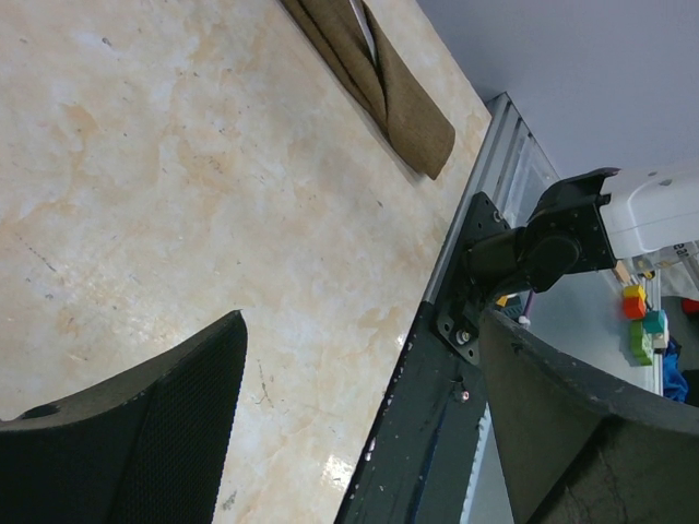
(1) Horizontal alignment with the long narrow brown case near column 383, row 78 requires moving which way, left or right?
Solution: right
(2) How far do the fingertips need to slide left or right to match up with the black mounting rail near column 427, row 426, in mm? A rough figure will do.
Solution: right by 54
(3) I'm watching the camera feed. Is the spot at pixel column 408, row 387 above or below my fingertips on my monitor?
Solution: below
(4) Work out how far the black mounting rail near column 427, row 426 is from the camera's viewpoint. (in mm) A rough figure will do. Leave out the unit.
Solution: 394
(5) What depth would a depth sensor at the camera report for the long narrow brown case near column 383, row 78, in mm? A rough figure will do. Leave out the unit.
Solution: 435
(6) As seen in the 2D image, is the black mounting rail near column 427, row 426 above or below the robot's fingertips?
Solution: below
